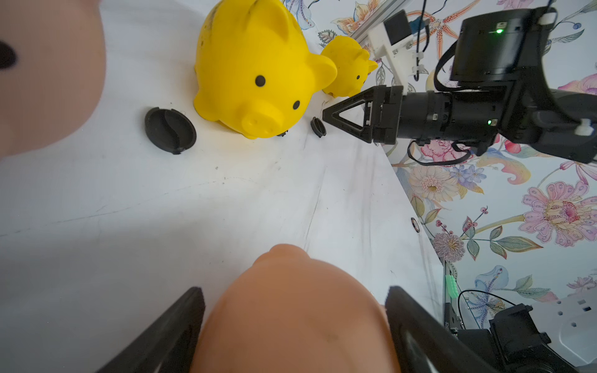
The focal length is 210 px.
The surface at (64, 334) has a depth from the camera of 9.0 centimetres.
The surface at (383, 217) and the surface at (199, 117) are 37.5 centimetres apart.
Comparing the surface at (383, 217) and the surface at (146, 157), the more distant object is the surface at (383, 217).
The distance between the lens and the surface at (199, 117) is 19.0 centimetres.
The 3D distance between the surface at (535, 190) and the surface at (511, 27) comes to 56.7 centimetres.
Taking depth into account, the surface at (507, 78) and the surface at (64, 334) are 36.7 centimetres apart.
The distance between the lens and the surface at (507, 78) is 20.7 centimetres.
